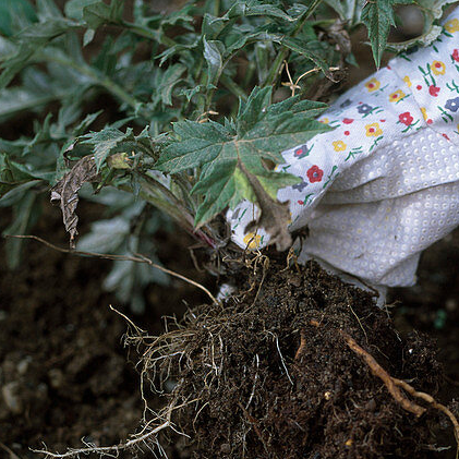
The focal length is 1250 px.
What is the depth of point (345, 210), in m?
0.770
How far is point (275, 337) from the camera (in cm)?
71.8
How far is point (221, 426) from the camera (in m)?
0.732
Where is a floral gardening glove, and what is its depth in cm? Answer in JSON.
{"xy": [422, 151], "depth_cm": 74.9}
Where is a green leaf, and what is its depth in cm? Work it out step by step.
Position in the image: (241, 151)
Opposite edges: (165, 171), (324, 107)
Span in the image = sqrt((324 - 165)^2 + (171 - 107)^2) = 171 px
Physical span ≈ 9.1 cm
Depth = focal length * physical span / span in the image = 1250 * 9.1 / 171 = 66.5 cm
